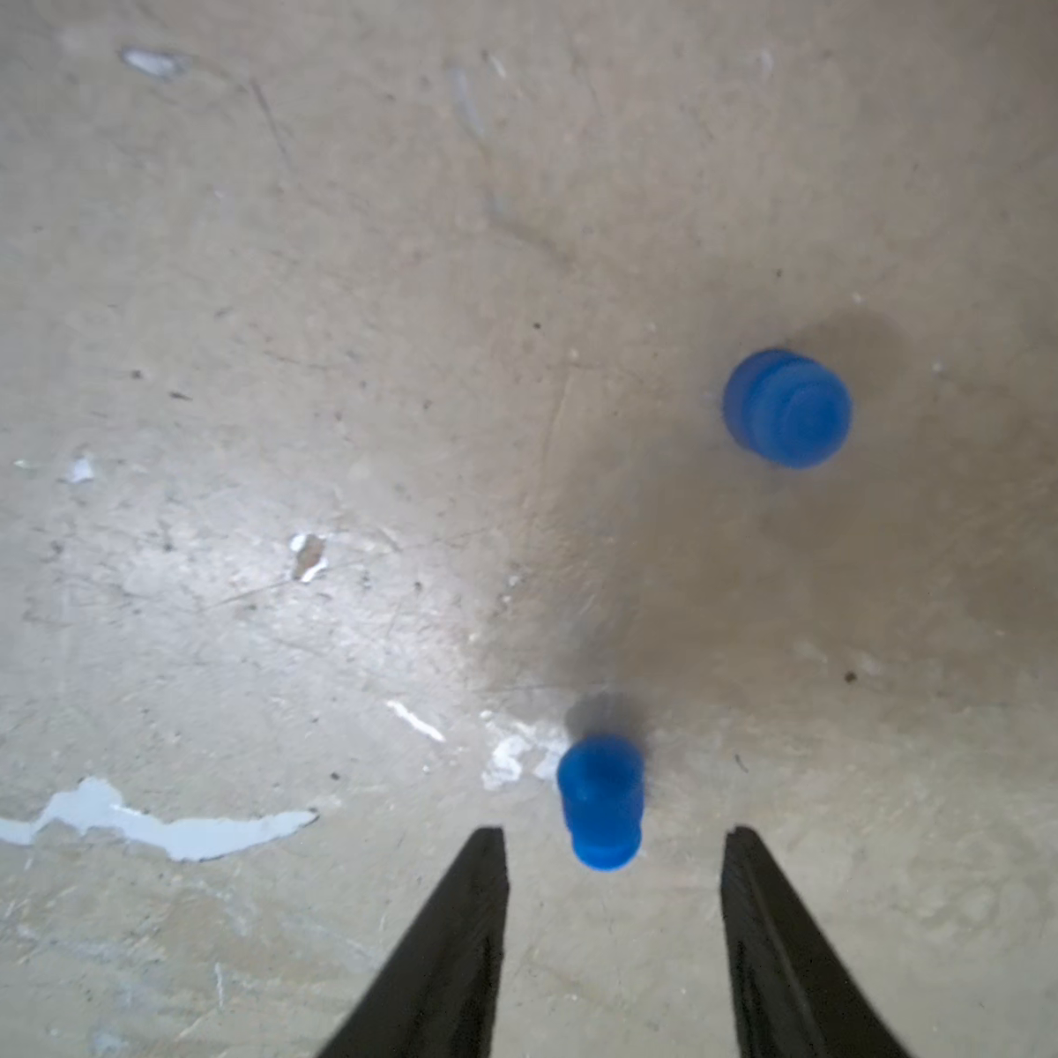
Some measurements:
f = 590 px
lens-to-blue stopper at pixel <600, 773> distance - 112 millimeters
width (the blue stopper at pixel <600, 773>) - 15 millimeters
